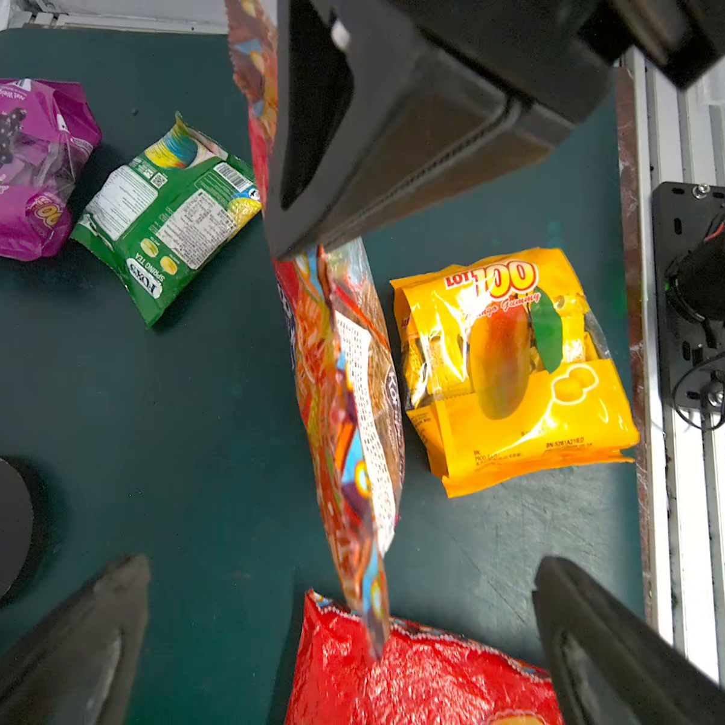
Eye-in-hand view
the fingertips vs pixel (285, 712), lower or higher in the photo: Higher.
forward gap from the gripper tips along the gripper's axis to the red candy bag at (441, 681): 0.086m.
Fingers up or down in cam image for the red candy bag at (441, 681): Down.
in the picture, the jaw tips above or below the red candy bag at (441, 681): Above.
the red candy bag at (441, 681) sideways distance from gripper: Right by 0.067m.
